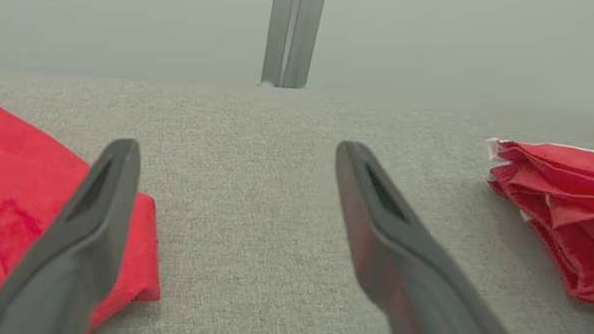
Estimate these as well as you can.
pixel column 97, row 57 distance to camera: 72.6cm.
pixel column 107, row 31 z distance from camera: 70.7cm.
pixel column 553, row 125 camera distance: 53.2cm.
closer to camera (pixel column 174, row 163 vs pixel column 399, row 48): Pixel column 174, row 163.
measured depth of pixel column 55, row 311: 6.5cm.
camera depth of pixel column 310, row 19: 76.7cm.
